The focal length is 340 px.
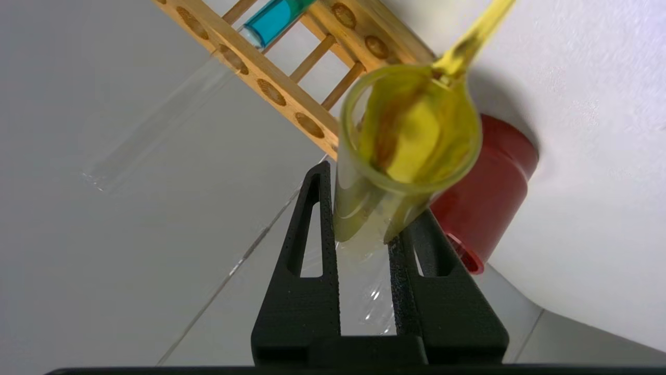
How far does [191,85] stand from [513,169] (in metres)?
0.339

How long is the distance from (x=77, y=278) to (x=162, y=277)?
0.267ft

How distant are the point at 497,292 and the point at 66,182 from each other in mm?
570

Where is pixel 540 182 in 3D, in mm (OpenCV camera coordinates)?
(165, -2, 260)

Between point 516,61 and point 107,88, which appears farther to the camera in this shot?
point 107,88

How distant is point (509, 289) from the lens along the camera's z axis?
0.504 m

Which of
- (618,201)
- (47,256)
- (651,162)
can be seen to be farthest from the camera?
(47,256)

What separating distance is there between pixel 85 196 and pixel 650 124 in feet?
1.507

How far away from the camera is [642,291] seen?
0.964ft

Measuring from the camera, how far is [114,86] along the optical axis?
36.0 centimetres

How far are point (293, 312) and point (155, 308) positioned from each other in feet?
1.191

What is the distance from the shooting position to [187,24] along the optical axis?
0.655ft

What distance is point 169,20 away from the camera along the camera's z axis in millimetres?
378

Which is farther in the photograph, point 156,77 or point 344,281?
point 344,281

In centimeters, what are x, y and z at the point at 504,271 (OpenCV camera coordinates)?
(24.9, 12.3, 47.6)

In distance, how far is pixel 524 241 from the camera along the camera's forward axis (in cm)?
36.1

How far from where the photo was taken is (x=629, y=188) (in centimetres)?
20.9

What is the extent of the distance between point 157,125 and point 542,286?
0.511 m

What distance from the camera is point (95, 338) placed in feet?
1.156

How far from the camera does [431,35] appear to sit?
20.8 centimetres

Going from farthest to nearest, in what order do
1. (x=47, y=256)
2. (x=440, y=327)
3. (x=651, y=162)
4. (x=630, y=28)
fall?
(x=47, y=256), (x=651, y=162), (x=630, y=28), (x=440, y=327)

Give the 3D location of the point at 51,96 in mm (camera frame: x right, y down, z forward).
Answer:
(-288, -92, 344)

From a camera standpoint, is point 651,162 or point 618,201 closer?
point 651,162
